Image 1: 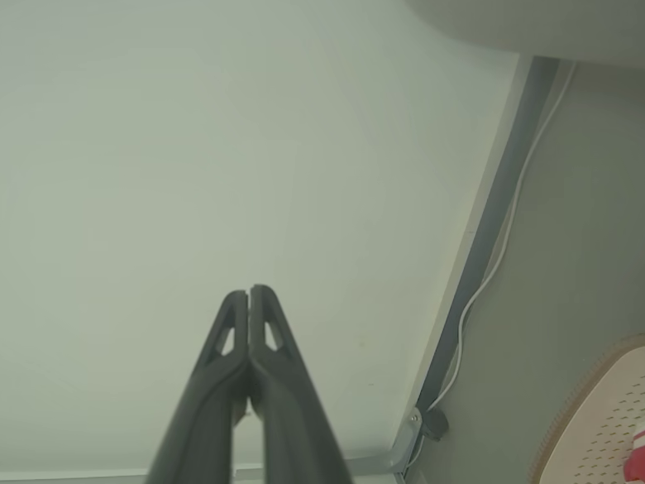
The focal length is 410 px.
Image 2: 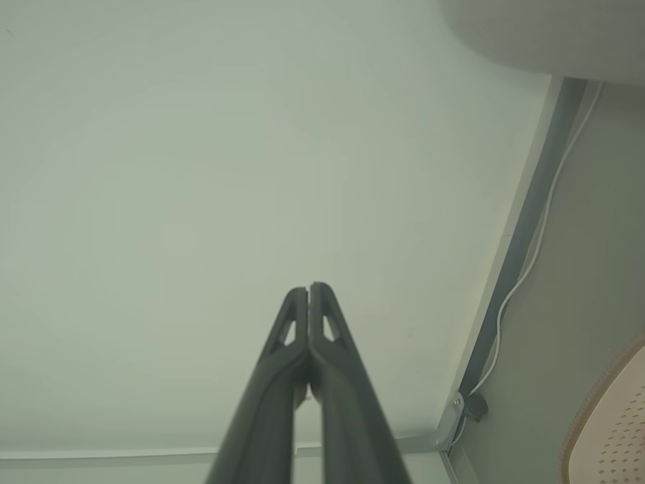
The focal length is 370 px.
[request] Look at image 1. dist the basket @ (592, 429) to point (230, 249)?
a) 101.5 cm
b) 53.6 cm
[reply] b
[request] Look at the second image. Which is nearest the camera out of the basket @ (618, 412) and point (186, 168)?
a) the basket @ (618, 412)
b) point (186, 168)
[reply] a
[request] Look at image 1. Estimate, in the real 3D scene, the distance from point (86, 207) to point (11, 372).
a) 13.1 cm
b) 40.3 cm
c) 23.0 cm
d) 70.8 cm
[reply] b
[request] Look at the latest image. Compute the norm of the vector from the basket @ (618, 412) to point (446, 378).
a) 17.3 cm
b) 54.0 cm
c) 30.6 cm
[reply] b
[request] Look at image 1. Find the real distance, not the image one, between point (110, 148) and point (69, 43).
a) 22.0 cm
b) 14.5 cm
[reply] b
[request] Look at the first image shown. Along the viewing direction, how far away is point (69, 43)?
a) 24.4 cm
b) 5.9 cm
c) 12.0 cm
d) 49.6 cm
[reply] d
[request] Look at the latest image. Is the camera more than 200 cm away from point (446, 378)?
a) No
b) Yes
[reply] a
